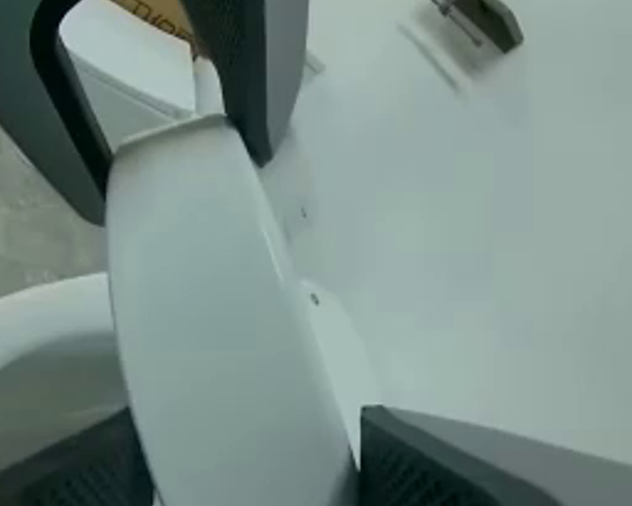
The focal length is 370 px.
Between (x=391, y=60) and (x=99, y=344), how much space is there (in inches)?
35.72

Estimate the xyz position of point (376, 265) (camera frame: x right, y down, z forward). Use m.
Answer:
(0.126, 0.026, 0.781)

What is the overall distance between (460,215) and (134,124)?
75.3cm

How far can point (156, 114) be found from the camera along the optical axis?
79.0cm

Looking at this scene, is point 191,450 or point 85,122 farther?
point 85,122

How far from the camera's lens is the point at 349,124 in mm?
924

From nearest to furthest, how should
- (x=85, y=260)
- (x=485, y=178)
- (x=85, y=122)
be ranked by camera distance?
(x=85, y=122), (x=485, y=178), (x=85, y=260)

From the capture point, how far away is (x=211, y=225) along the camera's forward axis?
100 millimetres

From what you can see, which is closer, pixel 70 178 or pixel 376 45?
pixel 70 178

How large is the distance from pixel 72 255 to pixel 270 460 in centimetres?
99.1

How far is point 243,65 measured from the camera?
0.12 meters

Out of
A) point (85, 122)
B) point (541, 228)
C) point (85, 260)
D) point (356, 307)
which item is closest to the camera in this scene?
point (85, 122)

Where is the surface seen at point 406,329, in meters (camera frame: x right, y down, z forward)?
(0.171, 0.144, 0.707)

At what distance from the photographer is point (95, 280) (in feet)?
1.29

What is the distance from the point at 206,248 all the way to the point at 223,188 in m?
0.02

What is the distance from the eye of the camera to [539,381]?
0.53 m

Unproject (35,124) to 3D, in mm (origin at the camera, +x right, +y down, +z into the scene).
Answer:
(-77, -35, 82)

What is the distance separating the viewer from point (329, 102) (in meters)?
0.99

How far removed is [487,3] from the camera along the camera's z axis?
2.143 feet

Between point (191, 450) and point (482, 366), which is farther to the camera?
point (482, 366)

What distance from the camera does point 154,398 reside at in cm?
7.7

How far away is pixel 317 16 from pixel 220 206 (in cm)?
129.0

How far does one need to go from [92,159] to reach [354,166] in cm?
81.7
